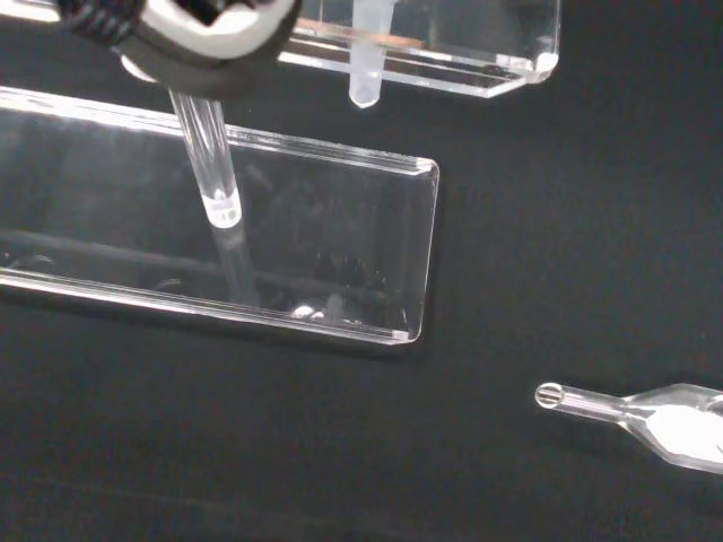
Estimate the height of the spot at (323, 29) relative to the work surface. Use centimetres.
Roughly 18.2 centimeters.
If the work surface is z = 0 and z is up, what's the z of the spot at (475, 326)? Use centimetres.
Roughly 0.0 centimeters.
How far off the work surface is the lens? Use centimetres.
Roughly 30.6 centimeters.
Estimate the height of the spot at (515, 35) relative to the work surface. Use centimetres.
Roughly 18.4 centimeters.
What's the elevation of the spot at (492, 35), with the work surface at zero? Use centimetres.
Roughly 18.4 centimeters.
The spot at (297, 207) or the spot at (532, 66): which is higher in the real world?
The spot at (532, 66).
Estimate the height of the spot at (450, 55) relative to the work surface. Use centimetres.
Roughly 18.3 centimeters.
